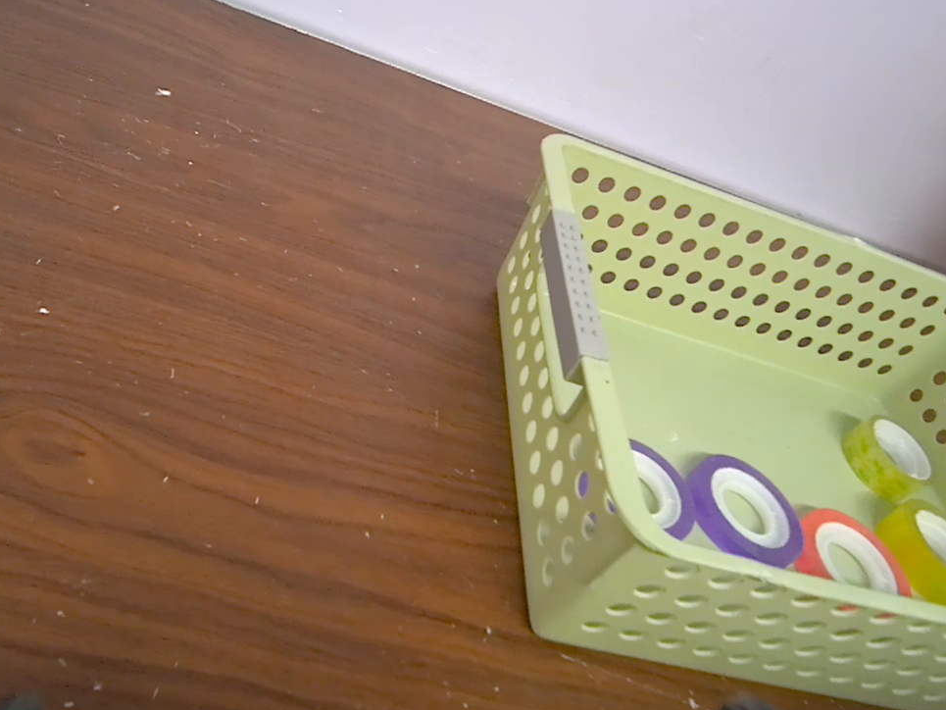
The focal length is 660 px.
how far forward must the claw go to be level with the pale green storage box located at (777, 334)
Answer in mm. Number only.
290
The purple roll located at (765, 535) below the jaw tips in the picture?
no
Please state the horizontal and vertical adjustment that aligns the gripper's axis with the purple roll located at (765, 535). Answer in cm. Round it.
17 right and 12 down
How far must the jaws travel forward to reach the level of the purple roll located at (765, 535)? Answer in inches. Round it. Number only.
7
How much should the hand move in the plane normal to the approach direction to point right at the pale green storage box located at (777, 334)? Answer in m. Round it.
0.24 right and 0.09 down
